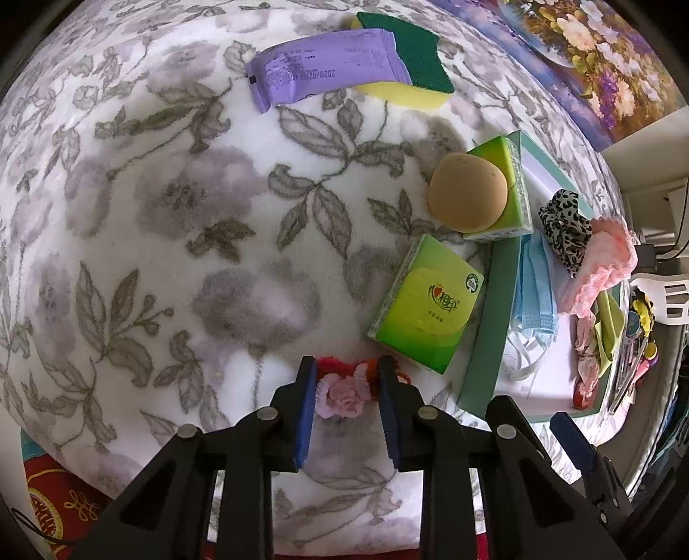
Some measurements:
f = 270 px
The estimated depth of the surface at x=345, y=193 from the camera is 143 mm.
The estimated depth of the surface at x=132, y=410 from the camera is 106 mm.
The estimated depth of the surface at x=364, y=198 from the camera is 147 mm.
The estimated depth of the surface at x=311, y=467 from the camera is 133 mm.
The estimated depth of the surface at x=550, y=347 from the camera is 195 mm.
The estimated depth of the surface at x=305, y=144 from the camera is 137 mm.
